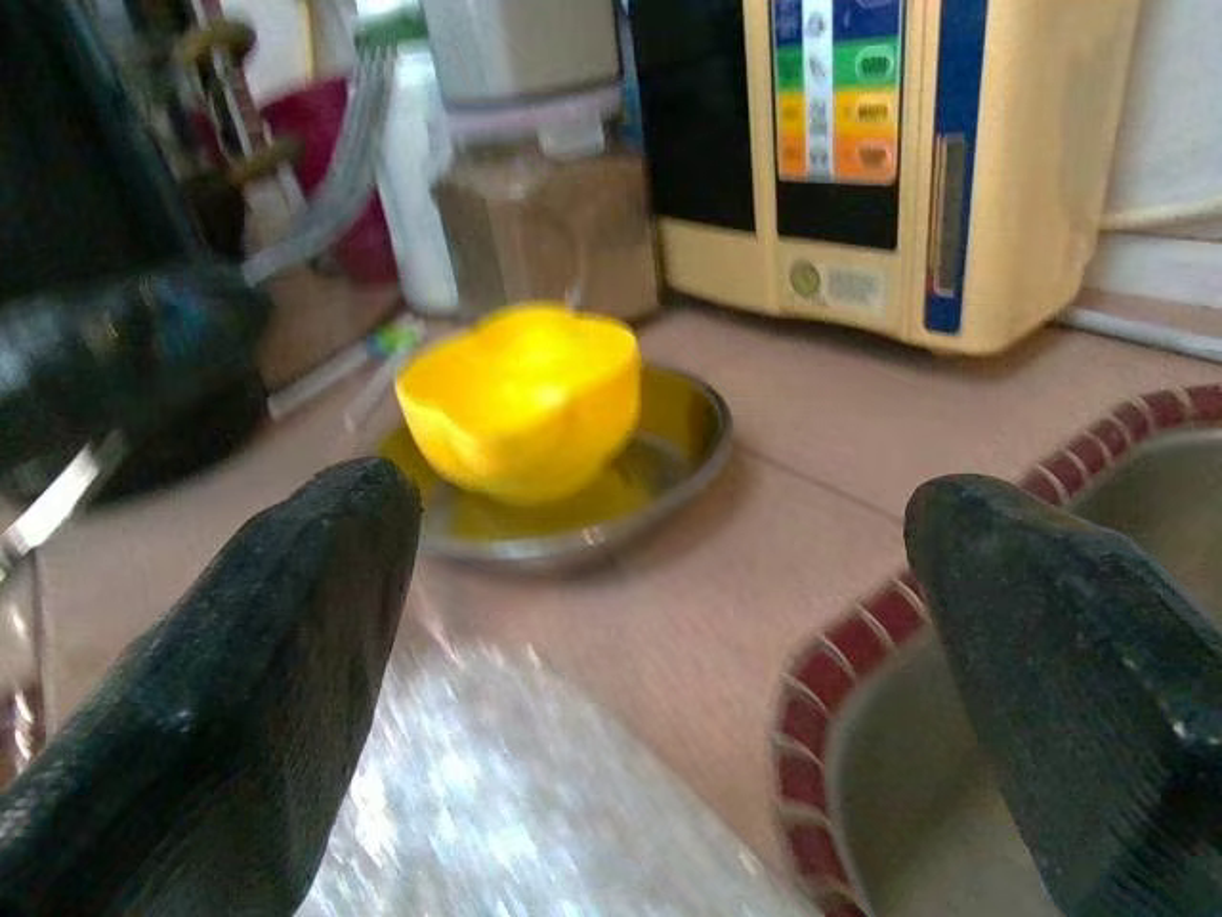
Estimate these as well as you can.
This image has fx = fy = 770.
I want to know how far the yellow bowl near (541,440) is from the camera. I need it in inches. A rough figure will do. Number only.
11
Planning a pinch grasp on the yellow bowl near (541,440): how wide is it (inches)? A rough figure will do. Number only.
4
